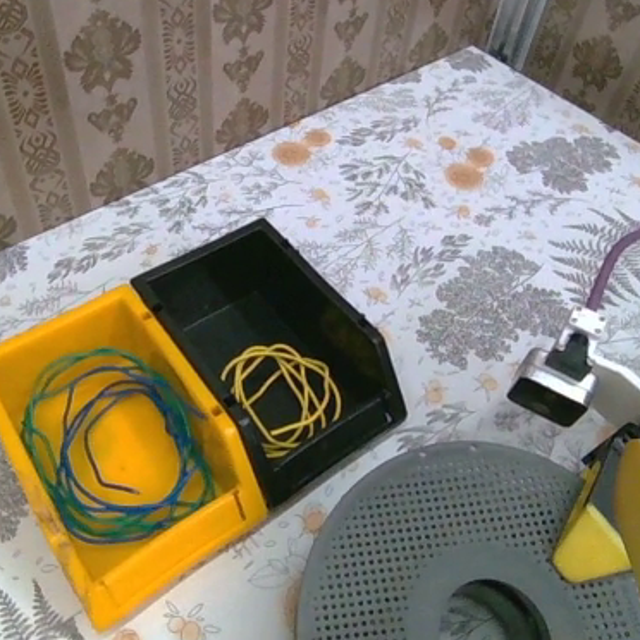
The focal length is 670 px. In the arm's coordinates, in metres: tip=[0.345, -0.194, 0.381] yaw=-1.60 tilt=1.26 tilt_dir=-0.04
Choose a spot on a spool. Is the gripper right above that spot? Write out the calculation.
Spool: pixel (443, 565)
Where the gripper would land: below the picture
Gap right in the picture ≈ 0.105 m
Gap up in the picture ≈ 0.092 m
Picture right, in the arm's axes = (cos(yaw), sin(yaw)) = (cos(-1.60), sin(-1.60)) = (-0.029, -1.000)
Picture up, in the arm's axes = (-sin(yaw), cos(yaw)) = (1.000, -0.029)
Move = gap right · picture right + gap up · picture up = 0.105 · (-0.029, -1.000) + 0.092 · (1.000, -0.029) = (0.089, -0.108) m
Goal = tip + move = (0.345, -0.194) + (0.089, -0.108) = (0.434, -0.302) m
Length of the move = √(0.089² + (-0.108)²) = 0.140 m
Lined up (within 0.02 m)? 0.140 ≥ 0.02, so no
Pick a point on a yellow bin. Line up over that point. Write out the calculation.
Yellow bin: pixel (14, 381)
Where the gripper would land: below the picture
Gap right in the picture ≈ -0.159 m
Gap up in the picture ≈ 0.215 m
Picture right, in the arm's axes = (cos(yaw), sin(yaw)) = (cos(-1.60), sin(-1.60)) = (-0.029, -1.000)
Picture up, in the arm's axes = (-sin(yaw), cos(yaw)) = (1.000, -0.029)
Move = gap right · picture right + gap up · picture up = -0.159 · (-0.029, -1.000) + 0.215 · (1.000, -0.029) = (0.220, 0.153) m
Goal = tip + move = (0.345, -0.194) + (0.220, 0.153) = (0.565, -0.041) m
Length of the move = √(0.220² + 0.153²) = 0.268 m
Already lined up (within 0.02 m)? 0.268 ≥ 0.02, so no
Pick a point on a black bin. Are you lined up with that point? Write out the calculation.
Black bin: pixel (365, 348)
Where the gripper would land: below the picture
Gap right in the picture ≈ 0.080 m
Gap up in the picture ≈ 0.239 m
Picture right, in the arm's axes = (cos(yaw), sin(yaw)) = (cos(-1.60), sin(-1.60)) = (-0.029, -1.000)
Picture up, in the arm's axes = (-sin(yaw), cos(yaw)) = (1.000, -0.029)
Move = gap right · picture right + gap up · picture up = 0.080 · (-0.029, -1.000) + 0.239 · (1.000, -0.029) = (0.237, -0.087) m
Goal = tip + move = (0.345, -0.194) + (0.237, -0.087) = (0.582, -0.281) m
Length of the move = √(0.237² + (-0.087)²) = 0.252 m
Lined up (within 0.02 m)? 0.252 ≥ 0.02, so no
